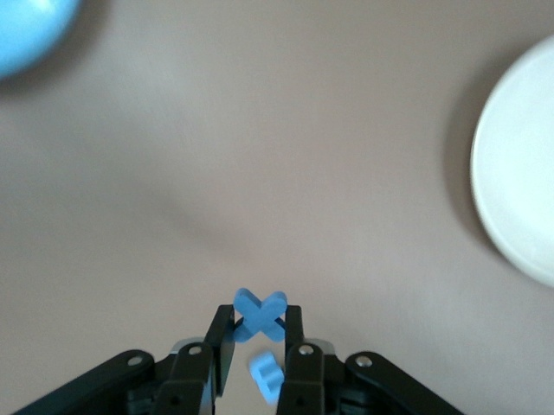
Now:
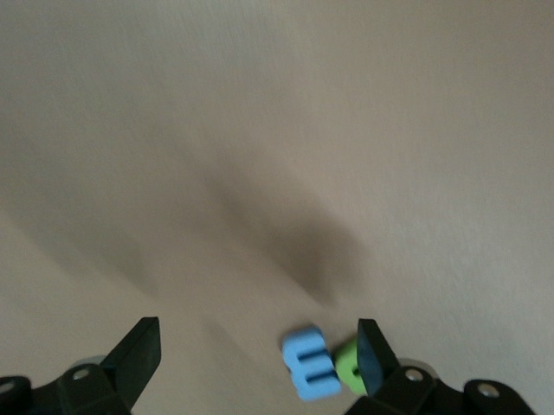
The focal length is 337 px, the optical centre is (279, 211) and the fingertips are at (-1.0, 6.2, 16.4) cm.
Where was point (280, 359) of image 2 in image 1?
[248, 375]
